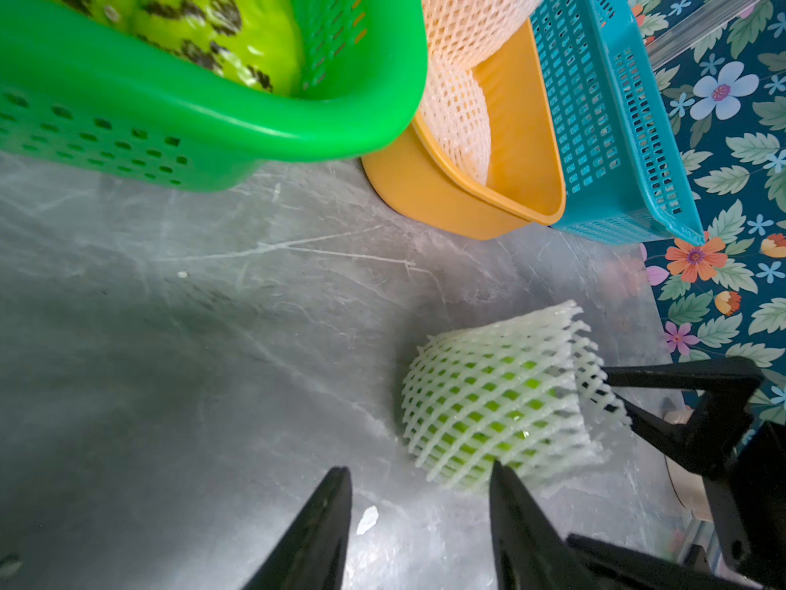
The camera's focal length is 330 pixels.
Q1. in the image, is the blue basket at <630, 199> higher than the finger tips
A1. yes

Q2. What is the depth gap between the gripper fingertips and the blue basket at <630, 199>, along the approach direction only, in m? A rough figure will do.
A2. approx. 0.24 m

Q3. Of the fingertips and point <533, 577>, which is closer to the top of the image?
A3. the fingertips

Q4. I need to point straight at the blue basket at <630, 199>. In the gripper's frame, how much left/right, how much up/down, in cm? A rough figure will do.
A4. right by 18 cm; up by 3 cm

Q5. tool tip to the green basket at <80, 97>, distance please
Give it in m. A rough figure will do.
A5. approx. 0.11 m

